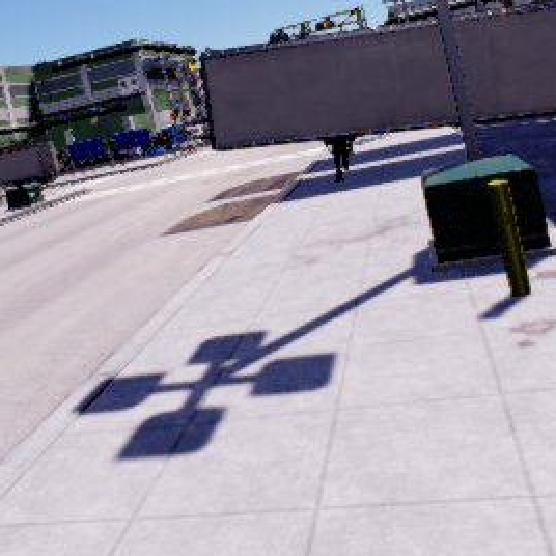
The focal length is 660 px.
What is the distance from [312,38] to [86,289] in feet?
29.9

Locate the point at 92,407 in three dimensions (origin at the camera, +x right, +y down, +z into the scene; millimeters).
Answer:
(-1814, 1169, 6743)

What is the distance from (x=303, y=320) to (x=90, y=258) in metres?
9.95

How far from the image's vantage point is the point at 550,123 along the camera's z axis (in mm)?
27311

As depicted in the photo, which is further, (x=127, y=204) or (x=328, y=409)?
(x=127, y=204)

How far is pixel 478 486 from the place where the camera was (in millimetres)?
4421

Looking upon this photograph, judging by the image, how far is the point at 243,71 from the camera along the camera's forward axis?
17729 millimetres

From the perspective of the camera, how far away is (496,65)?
653 inches

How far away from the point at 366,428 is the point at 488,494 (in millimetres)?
1157

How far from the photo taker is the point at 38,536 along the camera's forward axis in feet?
15.9

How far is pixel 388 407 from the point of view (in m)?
5.56

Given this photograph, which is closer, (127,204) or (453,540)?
(453,540)

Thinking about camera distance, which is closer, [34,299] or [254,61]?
[34,299]

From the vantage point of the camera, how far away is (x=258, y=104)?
706 inches

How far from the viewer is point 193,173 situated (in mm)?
35638

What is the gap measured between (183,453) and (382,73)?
1388cm

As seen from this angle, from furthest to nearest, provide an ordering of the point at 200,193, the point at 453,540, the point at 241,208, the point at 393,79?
the point at 200,193, the point at 241,208, the point at 393,79, the point at 453,540

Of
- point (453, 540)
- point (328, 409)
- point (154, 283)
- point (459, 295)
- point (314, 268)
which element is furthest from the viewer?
point (154, 283)

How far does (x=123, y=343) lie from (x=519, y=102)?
12409 mm

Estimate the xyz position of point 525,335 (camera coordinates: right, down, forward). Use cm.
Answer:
(217, 41, 631)

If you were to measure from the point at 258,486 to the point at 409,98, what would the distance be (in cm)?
1423

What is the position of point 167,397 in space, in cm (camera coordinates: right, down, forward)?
(-107, 104, 662)

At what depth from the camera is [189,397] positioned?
6511 millimetres
